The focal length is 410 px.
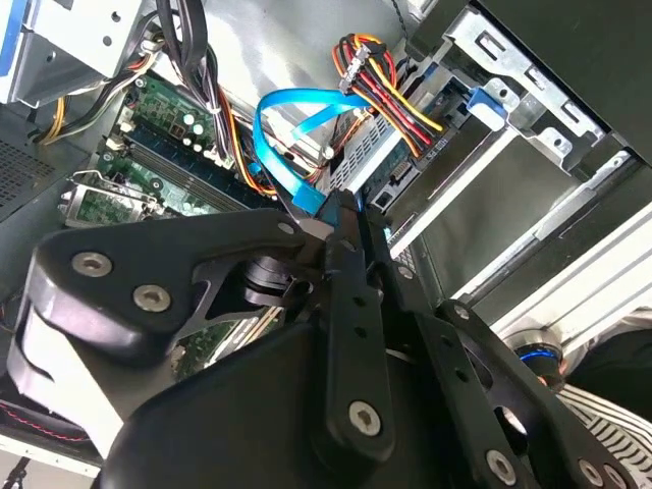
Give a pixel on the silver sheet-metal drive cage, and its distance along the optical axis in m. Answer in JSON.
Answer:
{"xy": [530, 92], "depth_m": 0.158}

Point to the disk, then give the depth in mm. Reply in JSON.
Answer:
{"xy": [367, 157], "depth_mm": 207}

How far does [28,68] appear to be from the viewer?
17.1cm

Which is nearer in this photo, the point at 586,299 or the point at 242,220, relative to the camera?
the point at 242,220

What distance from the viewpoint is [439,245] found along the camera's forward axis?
0.30m

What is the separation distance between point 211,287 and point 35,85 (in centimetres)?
16.0

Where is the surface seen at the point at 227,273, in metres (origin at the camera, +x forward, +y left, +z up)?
(0.097, 0.023, -0.007)

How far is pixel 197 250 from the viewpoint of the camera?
0.09 metres

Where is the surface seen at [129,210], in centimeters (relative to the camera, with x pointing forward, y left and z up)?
(36.0, 17.4, 2.9)

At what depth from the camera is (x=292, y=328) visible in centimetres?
8.5

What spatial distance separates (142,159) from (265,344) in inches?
11.55

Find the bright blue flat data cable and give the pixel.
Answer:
(264, 145)

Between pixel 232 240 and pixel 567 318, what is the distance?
1.544 feet

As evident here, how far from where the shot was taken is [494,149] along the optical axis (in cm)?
18.6

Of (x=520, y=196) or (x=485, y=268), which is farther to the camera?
(x=520, y=196)

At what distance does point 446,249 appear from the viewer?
0.953ft

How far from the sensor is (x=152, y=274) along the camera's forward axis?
0.246 ft

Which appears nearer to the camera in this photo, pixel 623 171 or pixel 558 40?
pixel 558 40

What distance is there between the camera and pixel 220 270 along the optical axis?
0.09 meters
